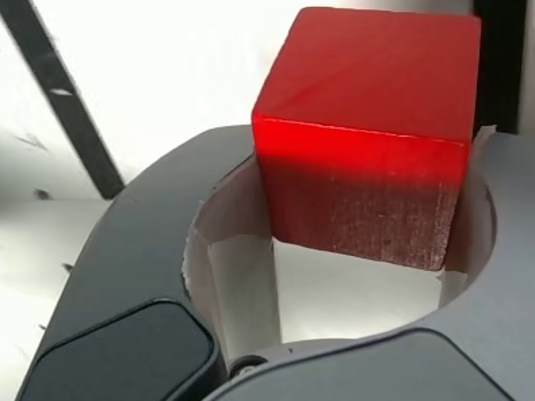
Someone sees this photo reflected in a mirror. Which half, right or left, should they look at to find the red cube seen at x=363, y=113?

left

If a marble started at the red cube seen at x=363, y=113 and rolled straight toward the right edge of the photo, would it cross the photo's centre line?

no

